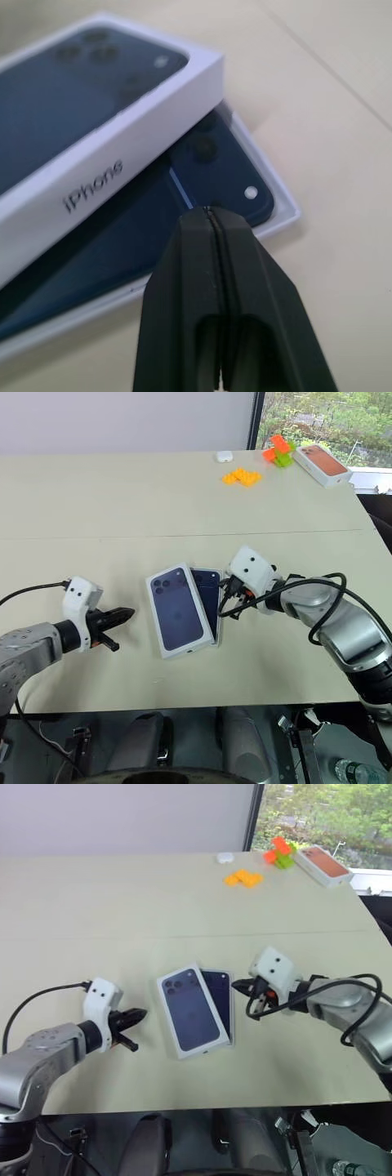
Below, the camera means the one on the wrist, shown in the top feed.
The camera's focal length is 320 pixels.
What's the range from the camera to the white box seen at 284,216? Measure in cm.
15.8cm
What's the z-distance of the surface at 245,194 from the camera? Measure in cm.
14.2cm
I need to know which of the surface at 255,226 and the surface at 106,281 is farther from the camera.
the surface at 255,226
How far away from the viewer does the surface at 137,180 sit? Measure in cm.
14.3cm
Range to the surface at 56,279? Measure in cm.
11.9cm
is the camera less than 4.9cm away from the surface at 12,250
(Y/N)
N
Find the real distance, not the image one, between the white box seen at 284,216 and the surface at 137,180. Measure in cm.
7.2cm
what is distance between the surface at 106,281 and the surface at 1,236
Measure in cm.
4.0cm
